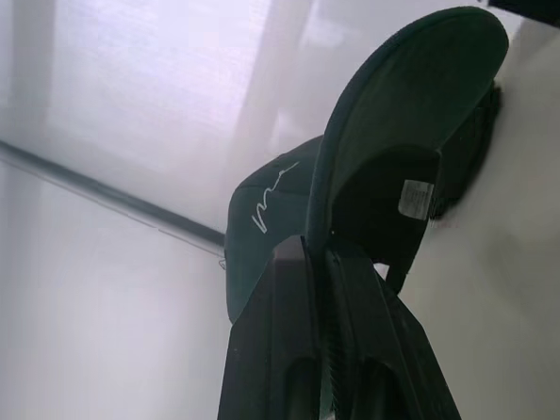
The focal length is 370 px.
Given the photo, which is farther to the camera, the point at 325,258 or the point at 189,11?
the point at 189,11

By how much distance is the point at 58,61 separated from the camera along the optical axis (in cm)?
79.7

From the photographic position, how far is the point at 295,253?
3.18 inches

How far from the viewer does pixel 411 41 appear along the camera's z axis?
0.301 feet

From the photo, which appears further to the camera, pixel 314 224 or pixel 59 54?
pixel 59 54

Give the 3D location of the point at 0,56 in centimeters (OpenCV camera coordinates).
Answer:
(-61.8, -34.0, 81.5)

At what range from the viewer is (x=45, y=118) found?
0.86m

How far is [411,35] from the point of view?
9.1 cm

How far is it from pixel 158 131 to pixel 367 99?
812mm

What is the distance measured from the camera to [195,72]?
2.506 feet

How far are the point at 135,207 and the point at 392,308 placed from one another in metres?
0.94

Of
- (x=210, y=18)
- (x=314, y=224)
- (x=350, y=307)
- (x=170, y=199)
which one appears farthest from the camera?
(x=170, y=199)

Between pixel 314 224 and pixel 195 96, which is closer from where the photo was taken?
pixel 314 224

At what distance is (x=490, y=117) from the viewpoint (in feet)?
1.54

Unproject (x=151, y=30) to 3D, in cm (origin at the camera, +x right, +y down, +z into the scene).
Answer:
(-25.5, -35.7, 73.4)

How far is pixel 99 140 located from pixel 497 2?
31.90 inches

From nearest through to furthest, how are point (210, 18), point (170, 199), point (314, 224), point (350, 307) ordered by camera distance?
point (350, 307)
point (314, 224)
point (210, 18)
point (170, 199)

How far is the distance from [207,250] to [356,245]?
0.85 meters

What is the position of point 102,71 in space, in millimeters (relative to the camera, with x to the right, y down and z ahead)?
(-379, -298, 790)

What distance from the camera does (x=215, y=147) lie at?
835 millimetres

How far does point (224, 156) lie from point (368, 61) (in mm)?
772

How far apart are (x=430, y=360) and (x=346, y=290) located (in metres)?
0.02

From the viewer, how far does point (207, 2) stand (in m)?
0.69
